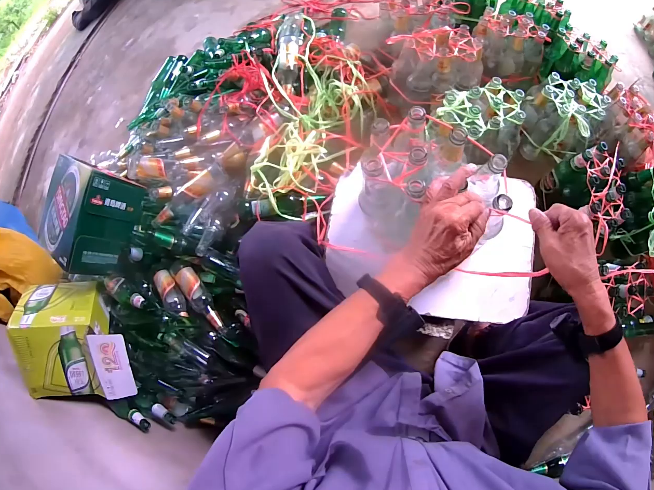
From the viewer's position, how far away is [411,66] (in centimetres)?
79.2

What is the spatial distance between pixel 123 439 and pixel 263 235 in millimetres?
683

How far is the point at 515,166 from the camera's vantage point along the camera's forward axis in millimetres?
861

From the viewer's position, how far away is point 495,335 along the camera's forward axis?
0.612 m

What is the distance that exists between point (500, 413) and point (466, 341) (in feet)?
1.145

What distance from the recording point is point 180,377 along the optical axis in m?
0.794

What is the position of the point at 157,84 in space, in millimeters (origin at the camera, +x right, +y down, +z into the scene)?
(-813, -721, 1192)

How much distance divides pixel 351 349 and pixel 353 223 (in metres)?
0.363

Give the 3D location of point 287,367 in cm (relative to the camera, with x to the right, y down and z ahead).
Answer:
(-4.7, 13.5, 33.7)

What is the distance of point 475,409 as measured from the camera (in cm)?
40.5

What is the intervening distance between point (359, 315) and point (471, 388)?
0.236m

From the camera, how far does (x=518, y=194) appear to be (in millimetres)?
591

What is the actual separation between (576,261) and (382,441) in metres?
0.314

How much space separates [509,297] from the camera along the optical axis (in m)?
0.588

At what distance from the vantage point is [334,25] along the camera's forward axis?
1.036 metres

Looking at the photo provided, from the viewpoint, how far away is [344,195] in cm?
70.1

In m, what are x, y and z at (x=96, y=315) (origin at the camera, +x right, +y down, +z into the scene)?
(-0.642, 0.180, 0.694)

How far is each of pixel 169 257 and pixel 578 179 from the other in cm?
116.2
